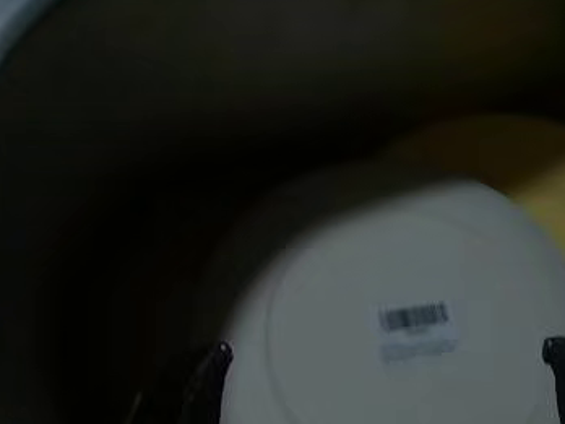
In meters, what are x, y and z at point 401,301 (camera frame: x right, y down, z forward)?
(0.051, 0.038, 0.276)

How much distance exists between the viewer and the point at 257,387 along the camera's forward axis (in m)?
0.252

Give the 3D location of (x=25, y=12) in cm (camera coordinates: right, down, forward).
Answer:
(-5.2, -4.0, 14.3)

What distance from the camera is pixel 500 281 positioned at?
28.9 cm

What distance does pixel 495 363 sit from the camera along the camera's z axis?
269 millimetres

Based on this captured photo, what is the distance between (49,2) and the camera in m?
0.145

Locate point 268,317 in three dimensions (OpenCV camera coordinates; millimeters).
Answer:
(-5, 43, 264)

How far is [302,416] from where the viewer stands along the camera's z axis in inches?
9.84

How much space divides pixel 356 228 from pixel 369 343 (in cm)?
5.2

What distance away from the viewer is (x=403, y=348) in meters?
0.266

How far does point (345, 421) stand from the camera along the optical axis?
9.88 inches

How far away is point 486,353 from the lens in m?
0.270

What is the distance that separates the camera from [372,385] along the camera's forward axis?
25.8 cm

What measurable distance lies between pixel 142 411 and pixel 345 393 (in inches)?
7.09
